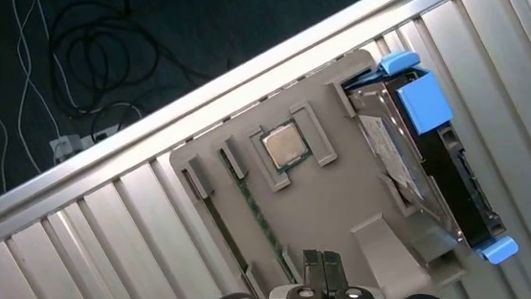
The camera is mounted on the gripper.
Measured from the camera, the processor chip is 33.7 cm away.
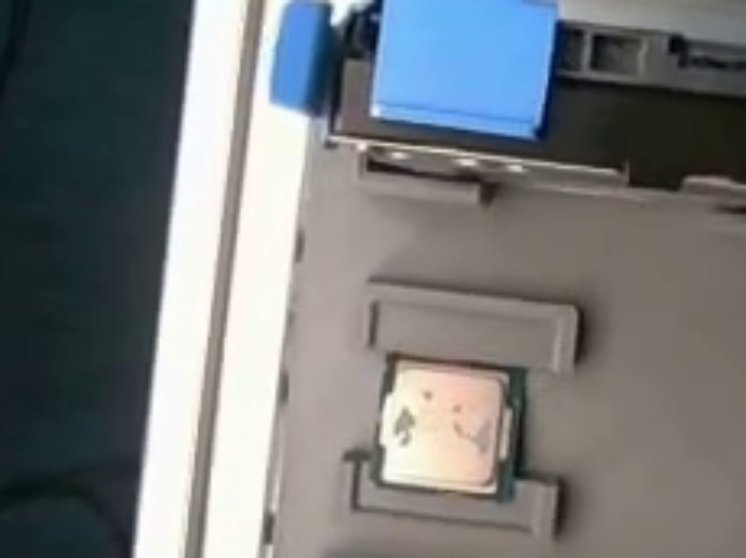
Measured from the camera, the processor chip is 34.0 cm away.
